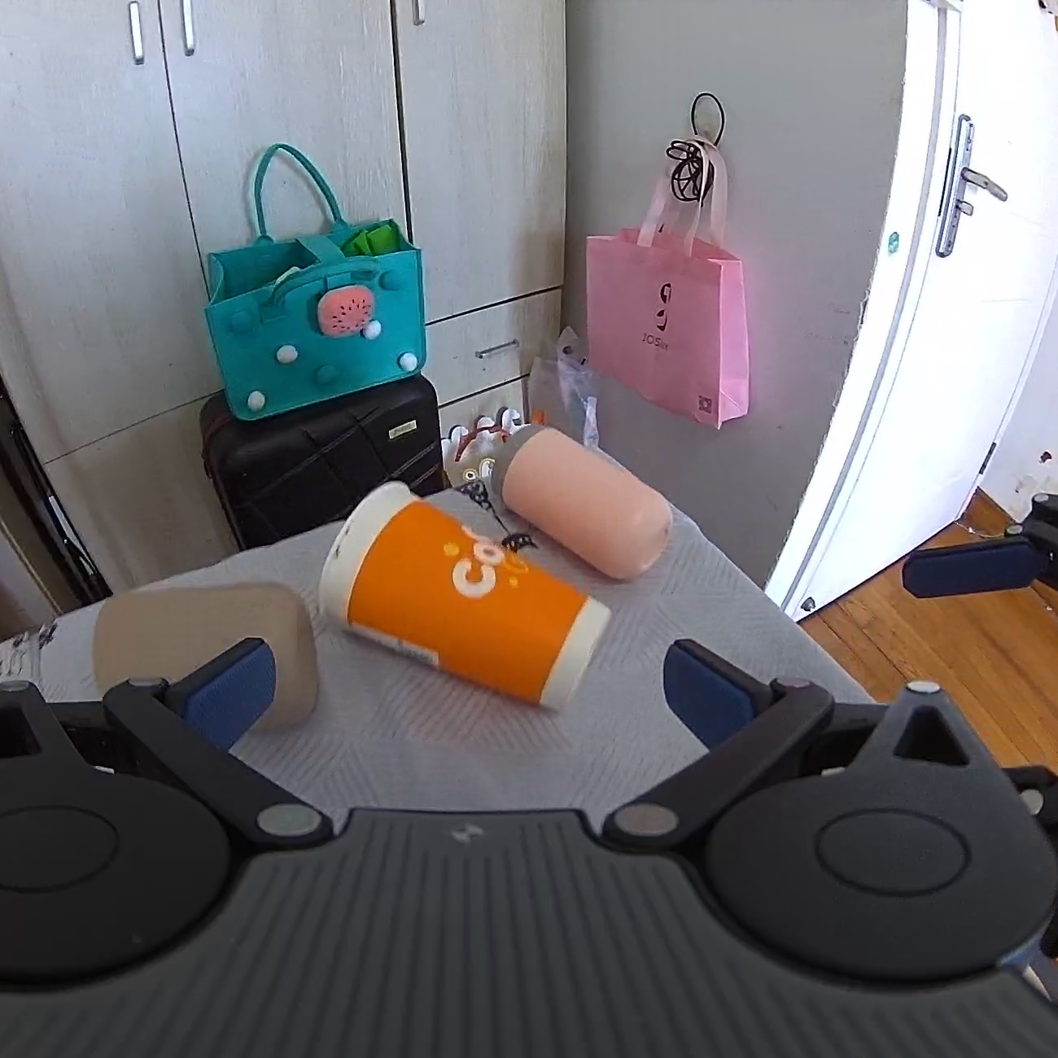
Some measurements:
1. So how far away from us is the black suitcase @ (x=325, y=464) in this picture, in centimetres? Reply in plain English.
Seen from the camera, the black suitcase @ (x=325, y=464) lies at a depth of 86.1 cm.
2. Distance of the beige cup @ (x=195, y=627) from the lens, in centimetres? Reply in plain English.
The beige cup @ (x=195, y=627) lies at roughly 26.3 cm from the camera.
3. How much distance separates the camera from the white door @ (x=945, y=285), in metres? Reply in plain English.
Seen from the camera, the white door @ (x=945, y=285) lies at a depth of 0.655 m.
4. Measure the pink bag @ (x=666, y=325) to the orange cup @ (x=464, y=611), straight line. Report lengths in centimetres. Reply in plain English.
The orange cup @ (x=464, y=611) lies at a distance from the pink bag @ (x=666, y=325) of about 75.8 cm.
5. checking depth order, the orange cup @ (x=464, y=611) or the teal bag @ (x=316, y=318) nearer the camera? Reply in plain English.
The orange cup @ (x=464, y=611) and the teal bag @ (x=316, y=318) differ in depth, and the closer of them is the orange cup.
